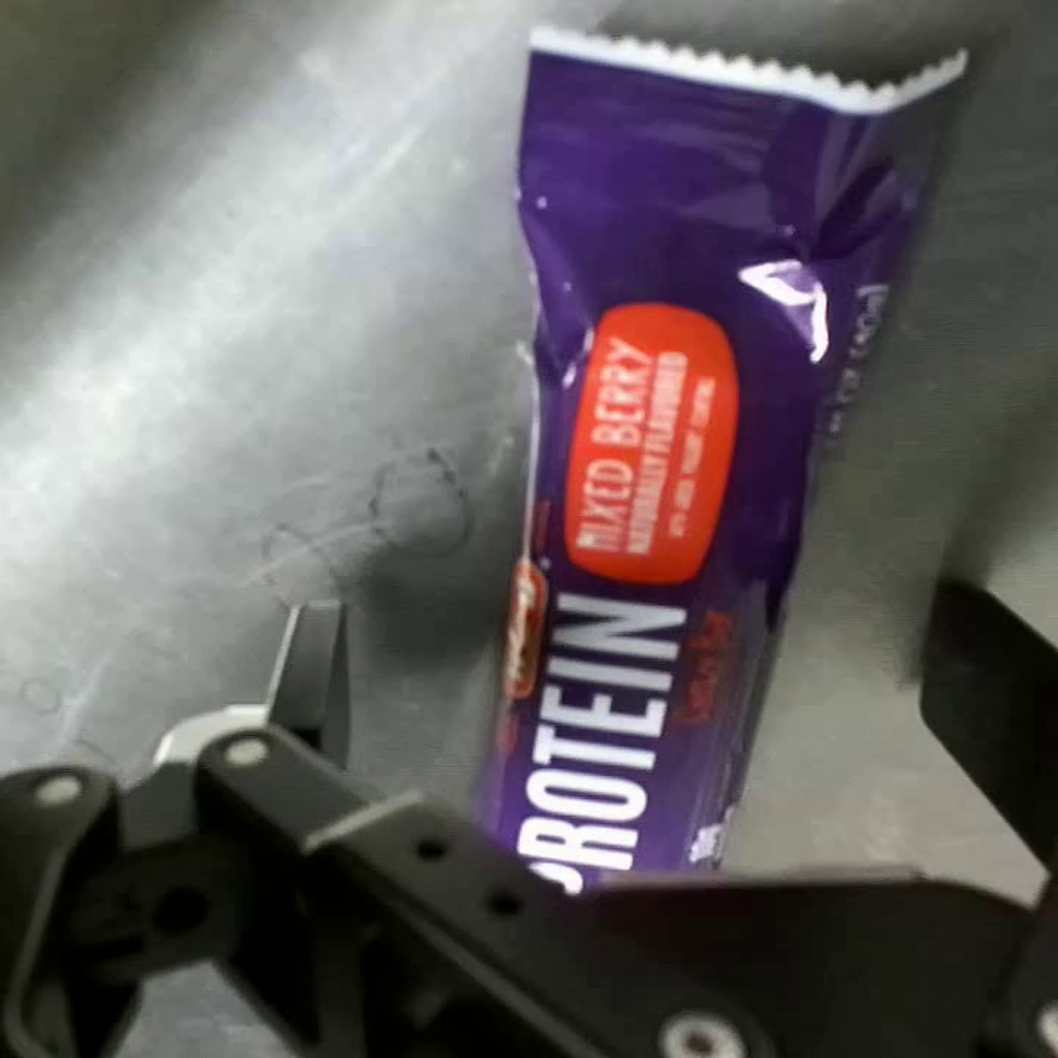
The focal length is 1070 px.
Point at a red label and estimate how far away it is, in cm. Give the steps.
Location: (654, 431)
Edges: (628, 580), (678, 307)
Size in the image = sqrt((678 - 628)**2 + (580 - 307)**2) = 278 px
Actual size ~ 3.6 cm
Depth = focal length * actual size / size in the image = 1070 * 3.6 / 278 = 13.9 cm
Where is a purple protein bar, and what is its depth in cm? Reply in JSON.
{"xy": [720, 171], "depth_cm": 11.9}
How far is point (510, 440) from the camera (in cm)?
15.5
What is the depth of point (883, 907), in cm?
9.1
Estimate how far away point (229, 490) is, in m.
0.164
